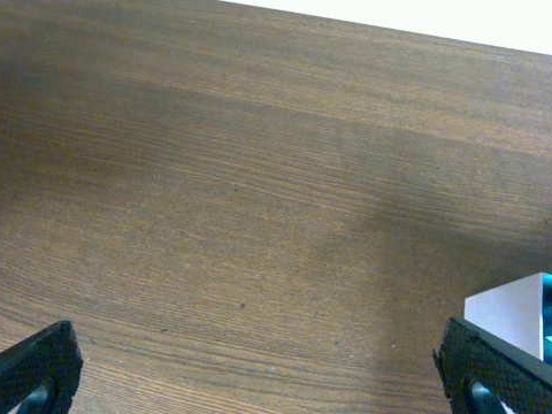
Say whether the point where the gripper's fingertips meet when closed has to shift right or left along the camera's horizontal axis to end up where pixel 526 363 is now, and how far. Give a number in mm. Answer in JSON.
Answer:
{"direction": "right", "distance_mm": 51}

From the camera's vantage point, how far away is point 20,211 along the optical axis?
34.2 centimetres

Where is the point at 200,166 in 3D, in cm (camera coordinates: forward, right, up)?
(36.9, -7.5, 4.1)

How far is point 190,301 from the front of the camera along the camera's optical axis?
314mm

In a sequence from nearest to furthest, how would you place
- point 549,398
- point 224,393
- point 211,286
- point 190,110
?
point 549,398 < point 224,393 < point 211,286 < point 190,110

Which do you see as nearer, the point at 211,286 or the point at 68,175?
the point at 211,286

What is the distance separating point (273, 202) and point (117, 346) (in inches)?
7.13

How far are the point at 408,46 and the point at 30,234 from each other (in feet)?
1.496

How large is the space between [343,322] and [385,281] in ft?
0.175

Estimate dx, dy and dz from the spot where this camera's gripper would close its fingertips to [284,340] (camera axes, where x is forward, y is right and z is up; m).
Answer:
(0.209, 0.011, -0.075)

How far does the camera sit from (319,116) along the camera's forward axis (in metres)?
0.401

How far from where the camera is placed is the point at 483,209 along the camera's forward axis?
36.2 centimetres

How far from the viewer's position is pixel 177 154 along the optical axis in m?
0.374

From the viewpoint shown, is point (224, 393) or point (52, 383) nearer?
point (52, 383)

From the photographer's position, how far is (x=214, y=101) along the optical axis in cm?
40.5

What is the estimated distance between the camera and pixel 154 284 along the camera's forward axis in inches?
12.54

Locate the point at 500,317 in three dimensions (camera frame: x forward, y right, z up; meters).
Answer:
(0.269, 0.160, -0.079)

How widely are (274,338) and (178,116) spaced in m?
0.245

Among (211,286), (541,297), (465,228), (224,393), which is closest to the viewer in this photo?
(541,297)

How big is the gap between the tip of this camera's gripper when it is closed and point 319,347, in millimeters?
226

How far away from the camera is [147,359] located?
0.293m

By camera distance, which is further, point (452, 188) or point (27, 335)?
point (452, 188)

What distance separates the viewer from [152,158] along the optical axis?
37.2cm

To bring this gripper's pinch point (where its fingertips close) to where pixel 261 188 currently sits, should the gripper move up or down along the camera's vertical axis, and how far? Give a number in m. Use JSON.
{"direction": "up", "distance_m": 0.052}

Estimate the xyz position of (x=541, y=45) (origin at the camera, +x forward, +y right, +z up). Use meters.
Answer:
(0.443, 0.310, 0.189)

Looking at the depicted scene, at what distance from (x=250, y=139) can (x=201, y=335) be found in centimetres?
19.6

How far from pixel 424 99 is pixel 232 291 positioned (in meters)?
0.294
